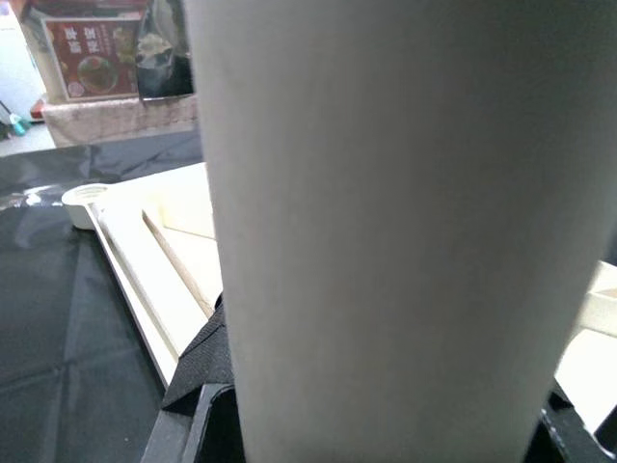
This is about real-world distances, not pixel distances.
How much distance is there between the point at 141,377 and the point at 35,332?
11.5 centimetres

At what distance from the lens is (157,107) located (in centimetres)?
106.3

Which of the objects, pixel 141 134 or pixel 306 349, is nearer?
pixel 306 349

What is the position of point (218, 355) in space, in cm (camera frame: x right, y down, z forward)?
(-1.6, 2.3, 7.2)

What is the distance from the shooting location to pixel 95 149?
27.65 inches

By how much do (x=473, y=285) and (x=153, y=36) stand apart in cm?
116.7

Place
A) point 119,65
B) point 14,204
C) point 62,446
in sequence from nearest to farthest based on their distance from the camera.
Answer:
point 62,446 < point 14,204 < point 119,65

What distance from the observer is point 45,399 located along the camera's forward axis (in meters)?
0.265

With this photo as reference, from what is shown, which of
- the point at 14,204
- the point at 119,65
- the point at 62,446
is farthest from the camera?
the point at 119,65

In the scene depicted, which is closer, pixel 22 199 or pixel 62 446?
pixel 62 446

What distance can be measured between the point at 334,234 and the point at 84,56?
3.861 ft

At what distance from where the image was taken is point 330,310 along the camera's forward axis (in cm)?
4.9

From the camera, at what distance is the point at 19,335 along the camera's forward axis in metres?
0.318

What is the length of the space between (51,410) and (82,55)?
39.10 inches

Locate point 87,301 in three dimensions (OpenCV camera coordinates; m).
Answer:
(-0.197, 0.065, 0.351)

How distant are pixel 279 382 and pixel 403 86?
4.4cm

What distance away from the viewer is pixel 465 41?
0.117 feet

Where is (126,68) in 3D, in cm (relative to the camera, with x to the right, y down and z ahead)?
(-47.4, -42.8, 102.8)

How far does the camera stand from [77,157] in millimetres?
671

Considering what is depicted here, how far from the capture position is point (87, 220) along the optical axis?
17.66 inches

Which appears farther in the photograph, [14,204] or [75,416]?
[14,204]

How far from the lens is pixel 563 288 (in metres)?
0.048
